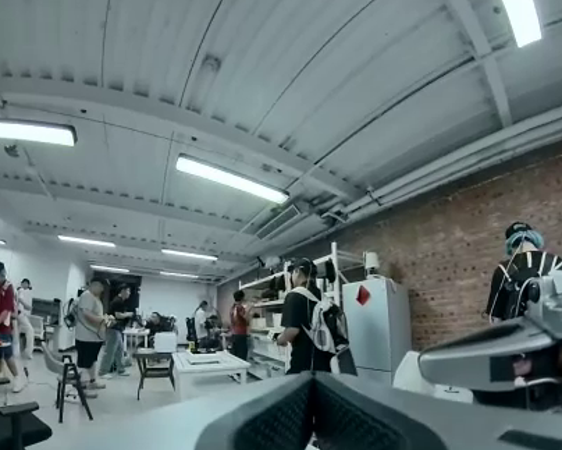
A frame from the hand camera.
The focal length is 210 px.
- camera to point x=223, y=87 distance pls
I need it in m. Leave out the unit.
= 1.61
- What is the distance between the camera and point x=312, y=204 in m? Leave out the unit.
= 3.08
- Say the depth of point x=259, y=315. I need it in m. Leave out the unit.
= 3.95
